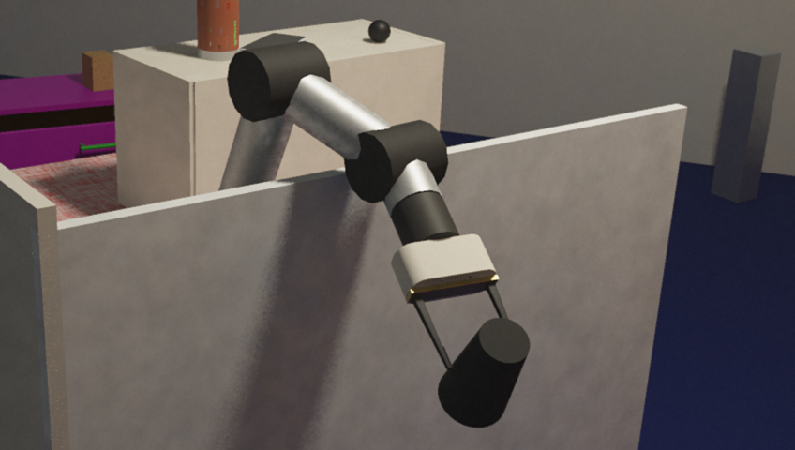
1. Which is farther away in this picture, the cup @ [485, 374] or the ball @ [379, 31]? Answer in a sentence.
As for the cup @ [485, 374] and the ball @ [379, 31], the farther away is the ball.
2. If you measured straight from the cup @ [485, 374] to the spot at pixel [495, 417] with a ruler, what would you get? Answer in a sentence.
The 3D distance between the cup @ [485, 374] and the spot at pixel [495, 417] comes to 0.3 feet.
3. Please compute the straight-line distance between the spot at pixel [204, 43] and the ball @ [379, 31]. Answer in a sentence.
Measured point to point, the spot at pixel [204, 43] and the ball @ [379, 31] are 1.1 feet apart.
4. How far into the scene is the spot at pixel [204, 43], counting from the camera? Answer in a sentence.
The spot at pixel [204, 43] appears at a camera distance of 6.2 feet.
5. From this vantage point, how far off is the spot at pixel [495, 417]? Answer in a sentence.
The spot at pixel [495, 417] appears at a camera distance of 4.1 feet.
